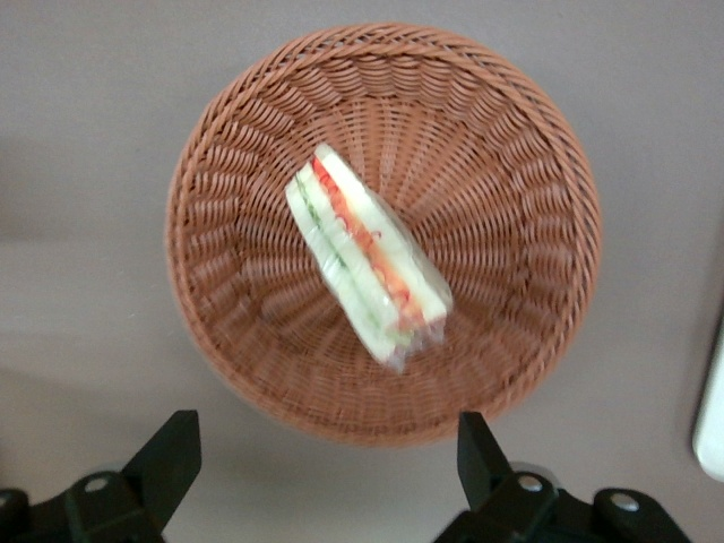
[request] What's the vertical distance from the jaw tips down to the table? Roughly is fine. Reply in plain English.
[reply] The tool tip's height over the table is 20cm.
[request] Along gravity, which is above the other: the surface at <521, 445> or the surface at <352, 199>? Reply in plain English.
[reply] The one that's higher is the surface at <352, 199>.
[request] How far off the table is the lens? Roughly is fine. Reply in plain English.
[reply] The camera is 34cm above the table.
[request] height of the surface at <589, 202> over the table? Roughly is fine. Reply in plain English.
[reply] Measured up from the table, the surface at <589, 202> is at 6cm.
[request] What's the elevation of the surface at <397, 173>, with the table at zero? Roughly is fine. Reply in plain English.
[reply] The surface at <397, 173> is 2cm above the table.
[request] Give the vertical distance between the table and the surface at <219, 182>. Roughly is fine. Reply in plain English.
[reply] Measured up from the table, the surface at <219, 182> is at 3cm.
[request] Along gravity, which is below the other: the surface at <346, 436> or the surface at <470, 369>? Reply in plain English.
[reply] Of the surface at <346, 436> and the surface at <470, 369>, the surface at <470, 369> is lower.
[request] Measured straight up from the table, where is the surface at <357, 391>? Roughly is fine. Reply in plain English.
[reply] Measured up from the table, the surface at <357, 391> is at 2cm.
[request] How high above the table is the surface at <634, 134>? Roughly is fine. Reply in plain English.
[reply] The surface at <634, 134> is 0cm above the table.
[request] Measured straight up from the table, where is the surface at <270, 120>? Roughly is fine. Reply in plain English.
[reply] Measured up from the table, the surface at <270, 120> is at 3cm.
